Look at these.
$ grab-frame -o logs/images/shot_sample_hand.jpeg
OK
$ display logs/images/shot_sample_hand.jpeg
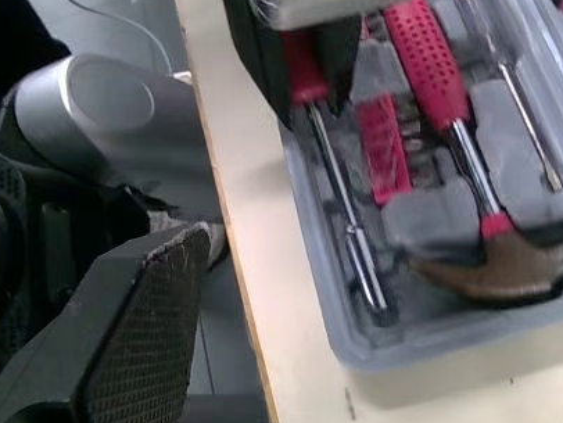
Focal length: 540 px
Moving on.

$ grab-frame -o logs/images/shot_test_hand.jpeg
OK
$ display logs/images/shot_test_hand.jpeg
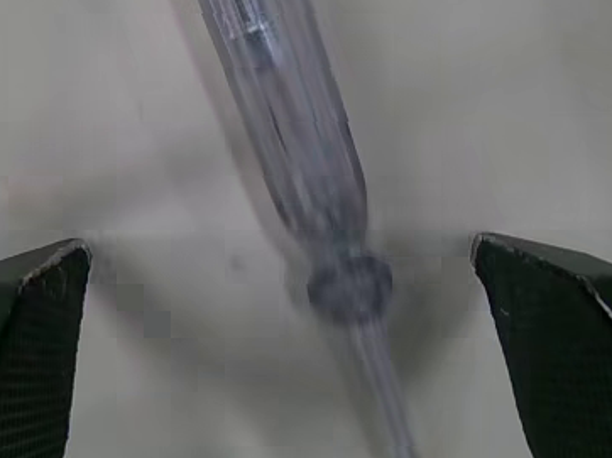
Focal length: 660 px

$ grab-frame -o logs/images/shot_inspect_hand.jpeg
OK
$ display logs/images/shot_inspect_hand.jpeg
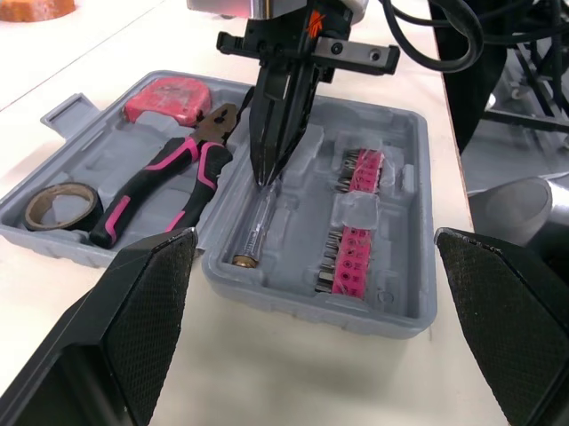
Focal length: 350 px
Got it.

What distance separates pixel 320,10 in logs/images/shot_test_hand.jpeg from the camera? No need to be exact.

9 cm.

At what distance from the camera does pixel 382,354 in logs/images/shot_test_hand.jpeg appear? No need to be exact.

11 cm.

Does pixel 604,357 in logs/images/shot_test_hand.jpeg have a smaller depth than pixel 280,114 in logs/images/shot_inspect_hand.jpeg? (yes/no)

Yes.

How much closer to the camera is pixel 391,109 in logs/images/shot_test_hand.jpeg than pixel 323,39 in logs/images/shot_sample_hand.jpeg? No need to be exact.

10 cm.

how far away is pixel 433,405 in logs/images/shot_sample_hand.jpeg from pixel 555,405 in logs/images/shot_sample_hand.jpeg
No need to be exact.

4 cm.

